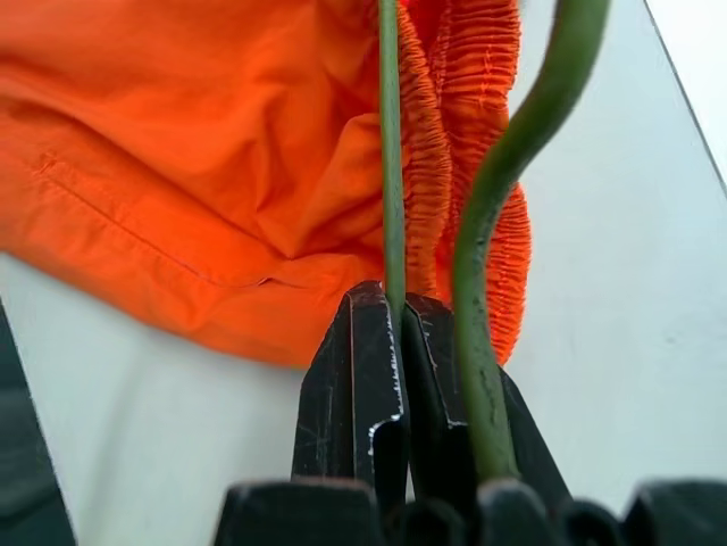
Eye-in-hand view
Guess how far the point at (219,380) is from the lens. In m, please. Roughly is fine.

0.18m

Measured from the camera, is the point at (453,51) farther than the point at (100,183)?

no

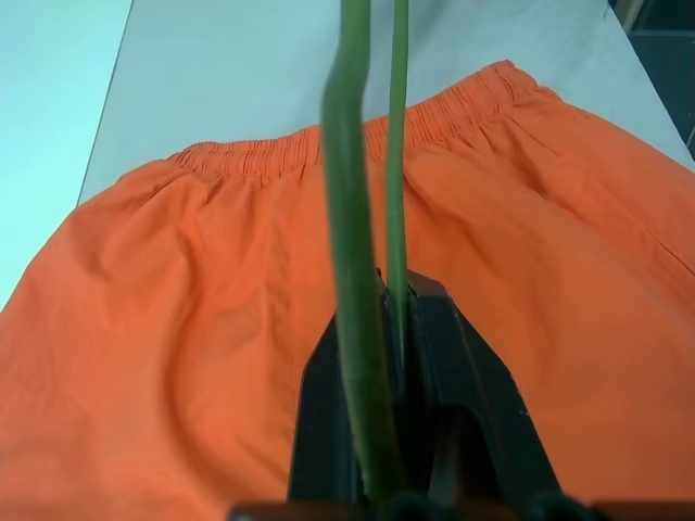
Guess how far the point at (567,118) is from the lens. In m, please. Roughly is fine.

0.21m

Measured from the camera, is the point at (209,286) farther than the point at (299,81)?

no

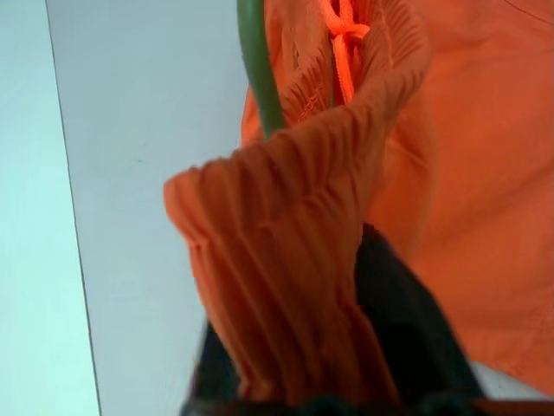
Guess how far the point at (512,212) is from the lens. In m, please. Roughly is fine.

0.17m

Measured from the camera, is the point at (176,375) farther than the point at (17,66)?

no

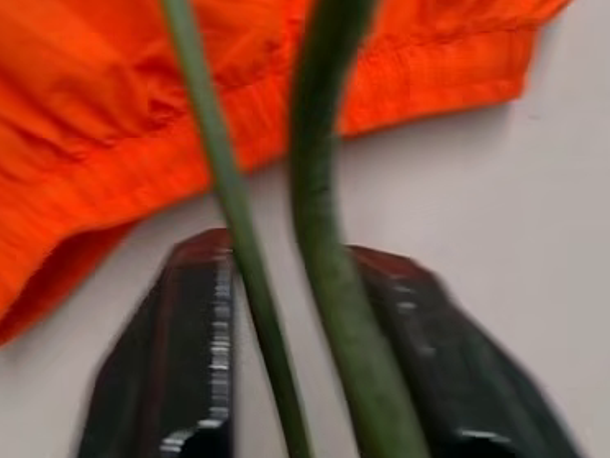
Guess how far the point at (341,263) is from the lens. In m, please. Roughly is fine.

0.08m

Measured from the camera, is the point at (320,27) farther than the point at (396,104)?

no

